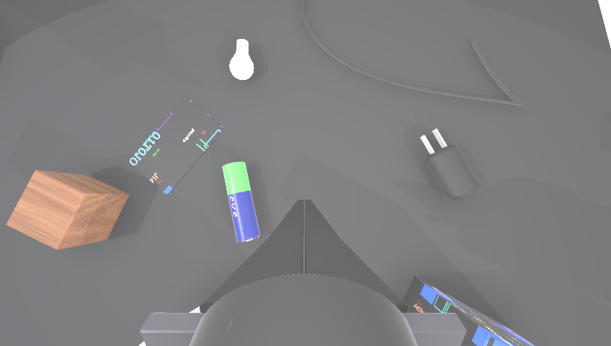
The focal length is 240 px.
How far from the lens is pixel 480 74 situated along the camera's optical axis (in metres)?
0.237

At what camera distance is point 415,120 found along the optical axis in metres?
0.234

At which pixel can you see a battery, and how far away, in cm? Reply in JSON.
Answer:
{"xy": [241, 201], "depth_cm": 21.1}

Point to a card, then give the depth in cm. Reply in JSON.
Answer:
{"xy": [176, 145], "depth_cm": 23.9}

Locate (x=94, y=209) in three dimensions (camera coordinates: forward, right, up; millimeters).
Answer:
(203, -179, -31)

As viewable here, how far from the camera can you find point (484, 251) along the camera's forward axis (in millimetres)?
219

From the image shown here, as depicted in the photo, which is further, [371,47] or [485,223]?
[371,47]

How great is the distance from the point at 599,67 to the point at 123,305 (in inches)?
20.16

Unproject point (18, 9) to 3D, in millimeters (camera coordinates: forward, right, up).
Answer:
(261, -314, 178)

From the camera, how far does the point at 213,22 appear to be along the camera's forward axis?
252mm

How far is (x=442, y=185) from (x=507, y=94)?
11.4cm

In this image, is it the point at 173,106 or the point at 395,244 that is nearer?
the point at 395,244

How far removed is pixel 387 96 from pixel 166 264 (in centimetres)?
26.8

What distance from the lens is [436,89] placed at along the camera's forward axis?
23.7cm

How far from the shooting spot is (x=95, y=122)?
0.803 ft

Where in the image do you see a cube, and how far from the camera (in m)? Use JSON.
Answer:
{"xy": [67, 209], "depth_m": 0.187}

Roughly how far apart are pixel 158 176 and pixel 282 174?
12.2 centimetres

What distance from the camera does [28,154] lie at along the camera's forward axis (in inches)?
9.59

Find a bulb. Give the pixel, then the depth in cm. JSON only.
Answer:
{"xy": [241, 61], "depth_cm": 22.3}

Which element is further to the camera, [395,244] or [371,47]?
[371,47]

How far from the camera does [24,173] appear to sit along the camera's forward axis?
9.51 inches
